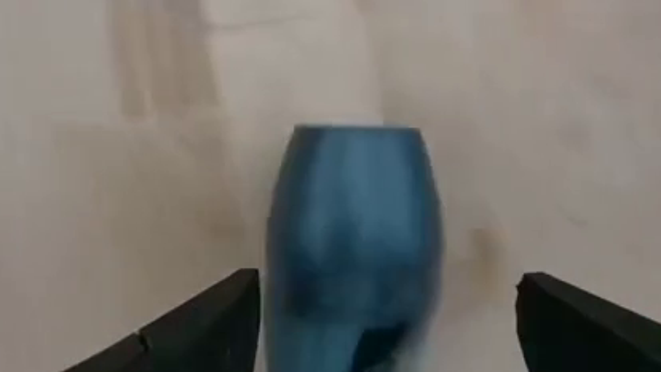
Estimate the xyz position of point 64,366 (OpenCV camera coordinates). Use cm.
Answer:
(-7.9, 5.3, 15.1)

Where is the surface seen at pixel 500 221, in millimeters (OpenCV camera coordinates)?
(54, 11, 163)

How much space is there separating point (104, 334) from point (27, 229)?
1.48 inches

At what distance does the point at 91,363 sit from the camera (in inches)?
2.58

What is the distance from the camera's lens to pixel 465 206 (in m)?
0.161

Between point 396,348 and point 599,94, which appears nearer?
point 396,348

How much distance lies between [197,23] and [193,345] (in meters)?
0.107

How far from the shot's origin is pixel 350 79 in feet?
0.511

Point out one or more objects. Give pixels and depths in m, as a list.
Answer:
- grey oval bottle (353, 270): 0.109 m

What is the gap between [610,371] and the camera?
7.1 centimetres

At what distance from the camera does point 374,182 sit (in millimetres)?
112

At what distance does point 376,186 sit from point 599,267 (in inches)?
3.91

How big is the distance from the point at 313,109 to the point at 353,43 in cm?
2.3

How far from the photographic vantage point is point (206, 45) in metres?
0.151

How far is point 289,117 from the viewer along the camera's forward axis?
15.4 cm

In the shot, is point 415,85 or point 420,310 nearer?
point 420,310

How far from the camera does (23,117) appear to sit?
0.146 m
